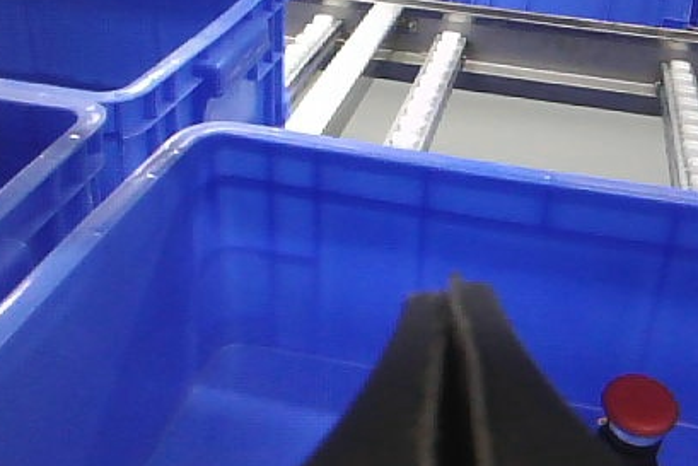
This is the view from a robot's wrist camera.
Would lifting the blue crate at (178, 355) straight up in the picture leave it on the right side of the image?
no

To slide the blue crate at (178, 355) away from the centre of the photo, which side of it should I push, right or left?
right

